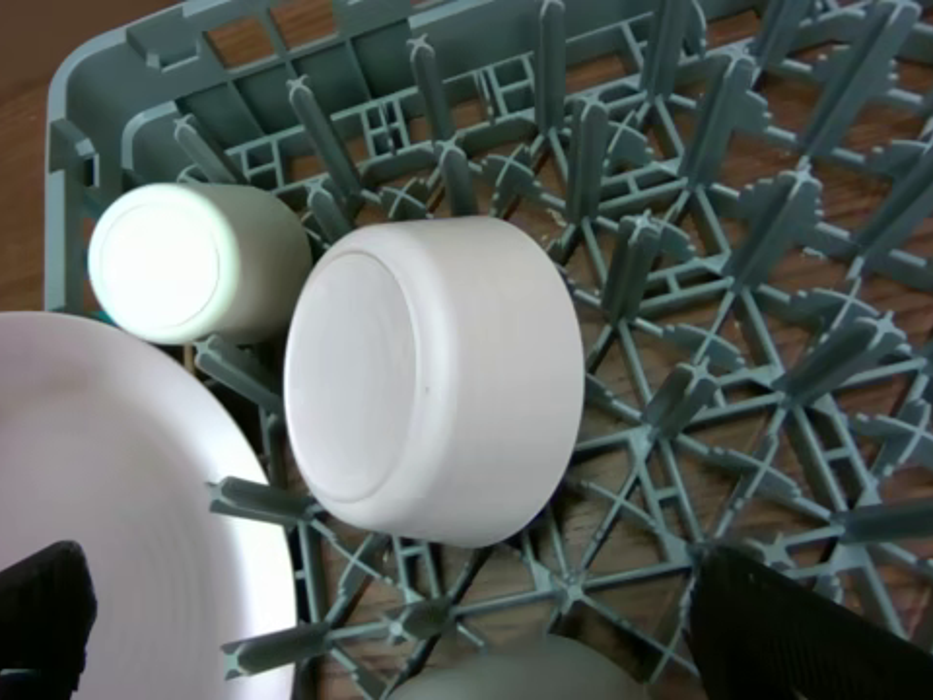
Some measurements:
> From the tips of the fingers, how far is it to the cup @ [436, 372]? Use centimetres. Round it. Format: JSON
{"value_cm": 9}
